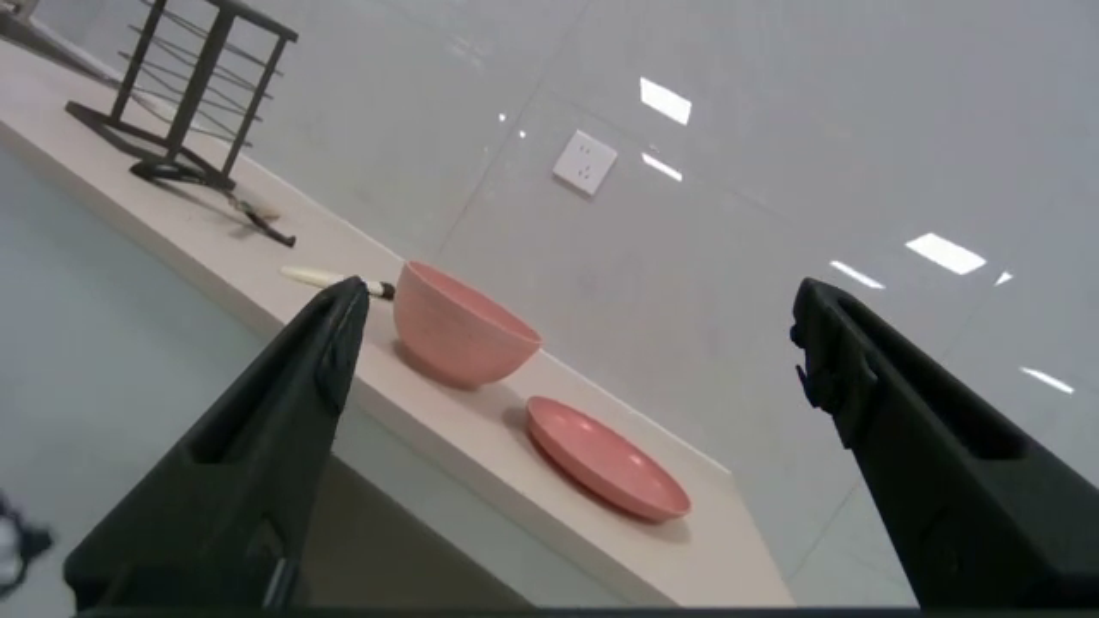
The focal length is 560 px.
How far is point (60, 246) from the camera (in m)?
0.473
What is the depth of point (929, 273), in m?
0.828
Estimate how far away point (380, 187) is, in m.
1.066
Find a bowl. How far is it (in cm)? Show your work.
Location: (461, 327)
Endpoints: (393, 299), (515, 368)
Size in pixels = sqrt((515 - 393)**2 + (368 - 299)**2) = 140 px
Actual size ~ 12.1 cm
Distance = focal length * actual size / size in pixels = 560 * 12.1 / 140 = 48.4 cm
